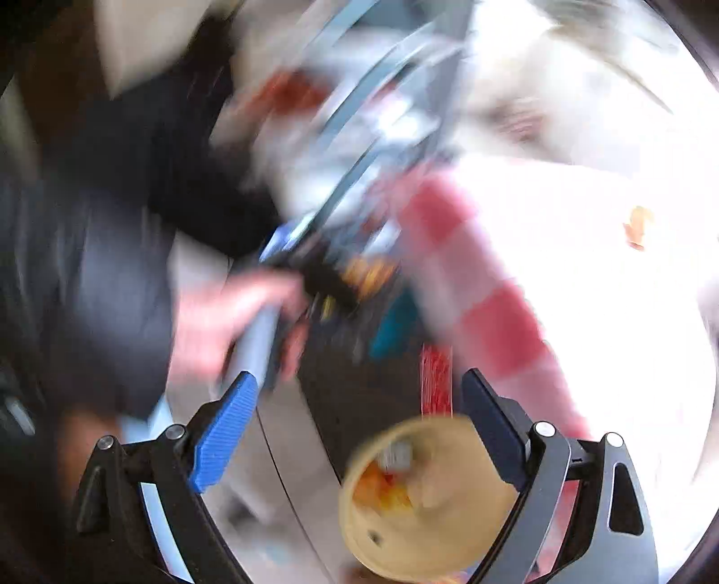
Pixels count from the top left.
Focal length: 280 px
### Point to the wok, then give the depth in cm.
no wok in view

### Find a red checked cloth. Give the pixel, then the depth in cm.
(x=485, y=288), 15.1cm

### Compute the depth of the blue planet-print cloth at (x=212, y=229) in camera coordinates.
not in view

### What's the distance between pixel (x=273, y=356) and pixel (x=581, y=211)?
roughly 30.5cm

